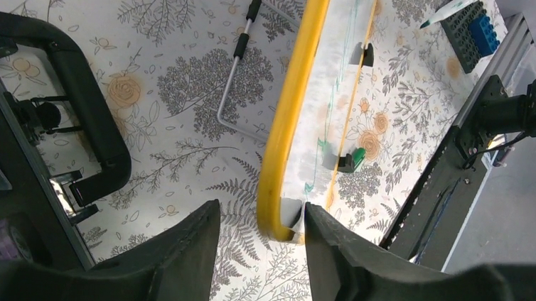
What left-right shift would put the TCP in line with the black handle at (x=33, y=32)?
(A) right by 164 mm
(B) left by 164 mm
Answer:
(B)
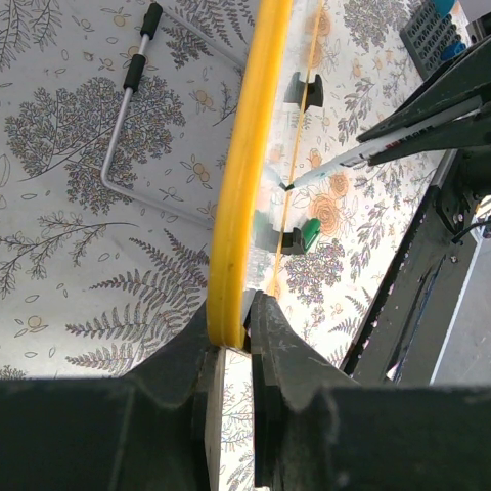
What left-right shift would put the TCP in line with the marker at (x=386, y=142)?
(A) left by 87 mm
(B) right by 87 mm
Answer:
(B)
